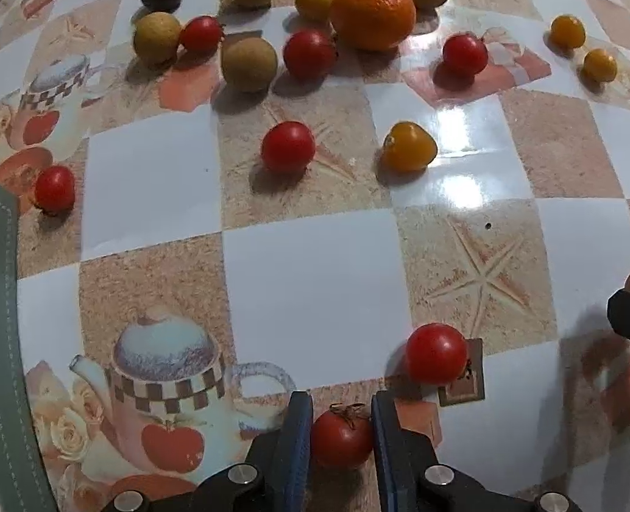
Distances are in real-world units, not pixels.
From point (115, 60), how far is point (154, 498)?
8.36 inches

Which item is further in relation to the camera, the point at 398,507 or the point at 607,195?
the point at 607,195

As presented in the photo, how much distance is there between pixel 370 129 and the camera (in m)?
0.152

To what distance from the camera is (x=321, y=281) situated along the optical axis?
0.137 metres

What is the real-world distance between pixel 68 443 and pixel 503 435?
184 millimetres

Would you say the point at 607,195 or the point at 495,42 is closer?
the point at 607,195

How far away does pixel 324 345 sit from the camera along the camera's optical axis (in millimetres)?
132

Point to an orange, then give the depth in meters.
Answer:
(373, 14), 0.136 meters

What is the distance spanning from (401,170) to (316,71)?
58 millimetres

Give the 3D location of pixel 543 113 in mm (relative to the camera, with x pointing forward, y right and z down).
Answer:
(157, 114, -78)

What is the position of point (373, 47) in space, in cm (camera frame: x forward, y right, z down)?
(15.2, 2.5, -9.6)

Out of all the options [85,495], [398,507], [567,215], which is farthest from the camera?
[567,215]

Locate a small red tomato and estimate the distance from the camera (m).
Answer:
[340, 440], 0.100 m

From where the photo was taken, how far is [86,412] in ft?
0.410

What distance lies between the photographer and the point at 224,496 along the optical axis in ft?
0.203

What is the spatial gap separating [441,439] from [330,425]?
2.07 inches

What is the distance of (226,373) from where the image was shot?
130 millimetres

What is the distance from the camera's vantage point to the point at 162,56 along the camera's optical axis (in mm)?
154

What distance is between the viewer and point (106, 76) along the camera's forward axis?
16.2 centimetres
